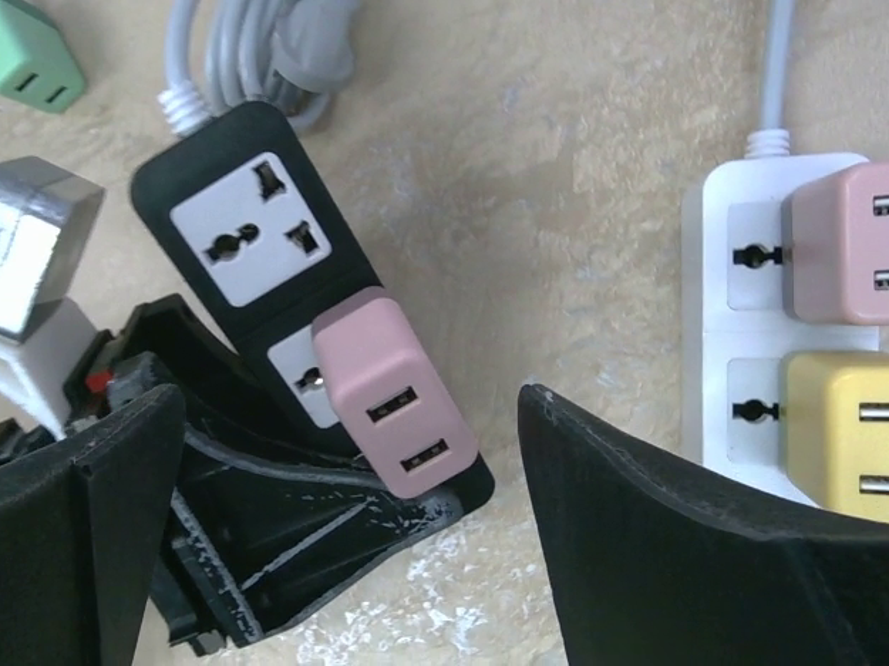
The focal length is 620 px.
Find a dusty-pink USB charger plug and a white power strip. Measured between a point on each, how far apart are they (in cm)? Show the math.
Dusty-pink USB charger plug: at (389, 396), depth ~ 14.7 cm
White power strip: at (741, 335), depth ~ 19.5 cm
Gap across the image ~ 11.6 cm
Depth gap = 19.5 - 14.7 = 4.8 cm
Straight-line distance = sqrt(gap across the image**2 + depth gap**2) = sqrt(11.6**2 + 4.8**2) = 12.6 cm
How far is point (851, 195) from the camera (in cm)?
14.8
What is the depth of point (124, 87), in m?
0.292
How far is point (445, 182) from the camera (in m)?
0.251
